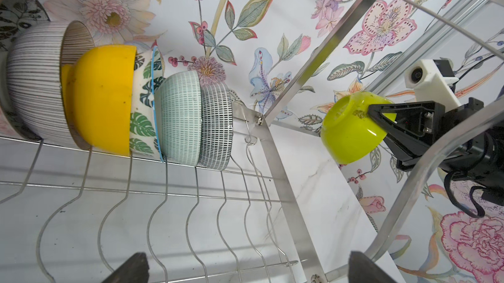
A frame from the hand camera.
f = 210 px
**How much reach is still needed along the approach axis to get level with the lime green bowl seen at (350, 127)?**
About 19.2 centimeters.

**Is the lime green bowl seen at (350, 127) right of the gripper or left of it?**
My answer: right.

